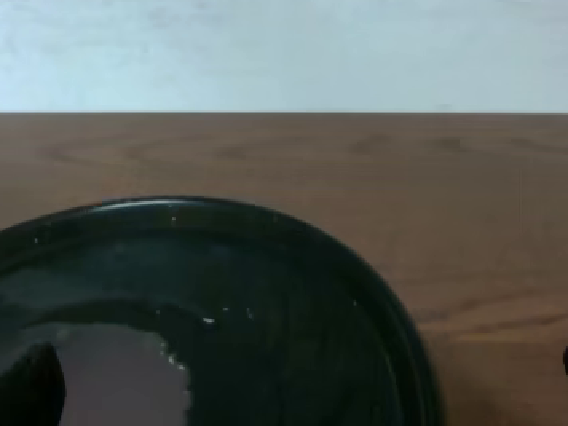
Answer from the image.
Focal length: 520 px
Is pixel 37,115 at a shallower depth than pixel 455,414?
A: Yes B: No
Answer: B
Quick check: how far is pixel 404,240 from pixel 280,29?
A: 39 millimeters B: 292 millimeters C: 150 millimeters D: 77 millimeters
Answer: B
Compute the depth of pixel 85,192 in camera coordinates.
A: 339 millimeters B: 486 millimeters C: 697 millimeters
Answer: B
Is pixel 280,29 nearer to the point the photo was taken from than pixel 404,240?
A: Yes B: No
Answer: B
What's the depth of pixel 281,268 in this frame?
A: 367 millimeters B: 187 millimeters
Answer: A
Pixel 281,268 and pixel 85,192: distance?
A: 61 millimeters B: 226 millimeters C: 117 millimeters
Answer: B
